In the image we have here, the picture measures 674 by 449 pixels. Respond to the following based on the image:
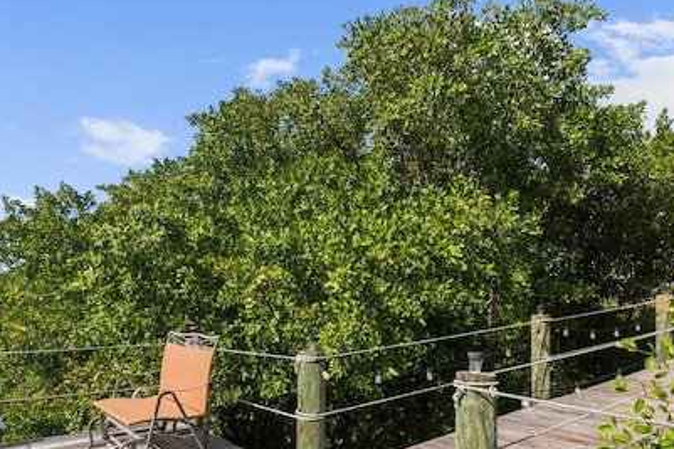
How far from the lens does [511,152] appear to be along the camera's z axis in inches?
408

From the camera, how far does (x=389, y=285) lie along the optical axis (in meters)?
7.09

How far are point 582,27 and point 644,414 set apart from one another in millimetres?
9547

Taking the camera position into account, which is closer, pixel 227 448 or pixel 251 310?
pixel 227 448

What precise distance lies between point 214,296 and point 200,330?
0.49 metres

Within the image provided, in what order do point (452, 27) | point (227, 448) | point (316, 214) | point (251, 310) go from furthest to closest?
point (452, 27) → point (316, 214) → point (251, 310) → point (227, 448)

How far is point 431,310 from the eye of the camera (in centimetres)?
777

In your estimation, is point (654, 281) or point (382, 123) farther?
point (654, 281)

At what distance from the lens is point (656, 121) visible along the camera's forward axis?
47.0ft

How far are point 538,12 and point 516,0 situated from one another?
1.47 ft

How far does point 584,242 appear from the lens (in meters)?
13.2

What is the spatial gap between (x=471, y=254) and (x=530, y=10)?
16.8ft

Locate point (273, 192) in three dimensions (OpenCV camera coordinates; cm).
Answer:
(-102, -49, 888)

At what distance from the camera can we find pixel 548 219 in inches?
458

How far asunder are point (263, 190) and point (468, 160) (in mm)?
3847

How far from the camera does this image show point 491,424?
3126 millimetres

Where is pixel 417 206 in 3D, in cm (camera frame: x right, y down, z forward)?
(128, -28, 905)

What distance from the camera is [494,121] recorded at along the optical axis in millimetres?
10004

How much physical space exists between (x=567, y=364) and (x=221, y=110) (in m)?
9.67

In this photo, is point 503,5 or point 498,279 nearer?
point 498,279

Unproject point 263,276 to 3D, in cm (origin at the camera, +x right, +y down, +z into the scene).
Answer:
(-92, 65, 685)

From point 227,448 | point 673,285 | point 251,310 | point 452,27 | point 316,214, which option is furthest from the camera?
point 673,285

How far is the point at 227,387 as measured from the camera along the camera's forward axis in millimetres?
7001
